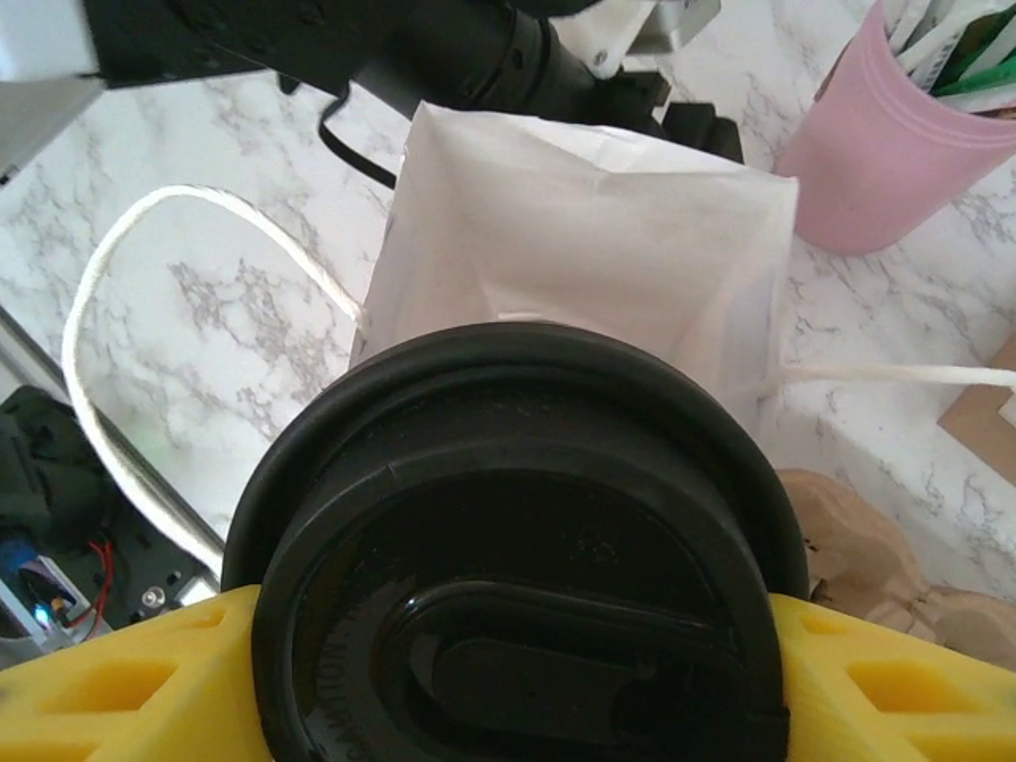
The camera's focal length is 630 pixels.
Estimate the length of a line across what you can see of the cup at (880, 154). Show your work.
Real span: about 10.1 cm
Endpoints: (816, 96), (939, 208)
Apparent span = sqrt((939 - 816)^2 + (208 - 96)^2) = 166 px
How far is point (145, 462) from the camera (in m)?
0.45
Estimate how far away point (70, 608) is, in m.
0.43
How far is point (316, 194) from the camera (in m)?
0.48
